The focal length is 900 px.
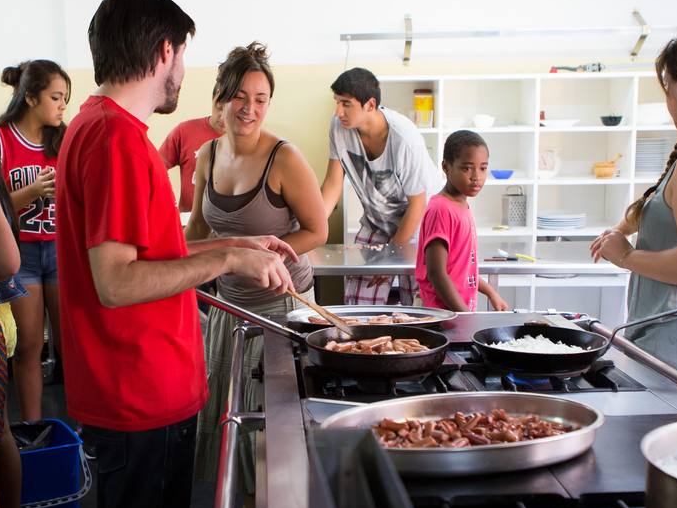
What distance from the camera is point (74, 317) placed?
1.76 m

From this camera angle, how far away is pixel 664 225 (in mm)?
2045

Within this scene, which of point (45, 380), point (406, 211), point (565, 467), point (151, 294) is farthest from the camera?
point (45, 380)

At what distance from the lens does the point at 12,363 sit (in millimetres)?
4393

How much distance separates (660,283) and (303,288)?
1115 millimetres

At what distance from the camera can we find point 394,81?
6.09m

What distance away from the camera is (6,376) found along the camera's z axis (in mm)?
2311

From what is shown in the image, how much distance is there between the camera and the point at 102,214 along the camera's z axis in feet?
5.34

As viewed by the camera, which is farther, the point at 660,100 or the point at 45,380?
the point at 660,100

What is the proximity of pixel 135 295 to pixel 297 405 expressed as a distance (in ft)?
1.23

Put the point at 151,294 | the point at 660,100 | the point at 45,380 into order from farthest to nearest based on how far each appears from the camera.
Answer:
1. the point at 660,100
2. the point at 45,380
3. the point at 151,294

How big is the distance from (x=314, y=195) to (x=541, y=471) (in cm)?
156

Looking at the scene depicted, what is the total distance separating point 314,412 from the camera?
1.48 m

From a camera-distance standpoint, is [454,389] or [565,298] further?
[565,298]

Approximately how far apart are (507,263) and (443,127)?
169 cm

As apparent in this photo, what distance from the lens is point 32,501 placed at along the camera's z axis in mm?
3038

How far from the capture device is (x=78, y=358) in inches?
70.4

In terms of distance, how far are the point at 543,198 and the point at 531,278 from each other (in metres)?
0.88

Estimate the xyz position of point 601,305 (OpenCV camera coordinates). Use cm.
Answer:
(171, 34, 591)

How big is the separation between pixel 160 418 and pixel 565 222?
15.1 feet

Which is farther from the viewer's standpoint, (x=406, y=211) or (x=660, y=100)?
(x=660, y=100)

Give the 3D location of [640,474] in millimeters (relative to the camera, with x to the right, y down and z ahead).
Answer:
(404, 296, 1207)

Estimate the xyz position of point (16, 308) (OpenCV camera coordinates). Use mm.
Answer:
(-1407, 238, 3844)
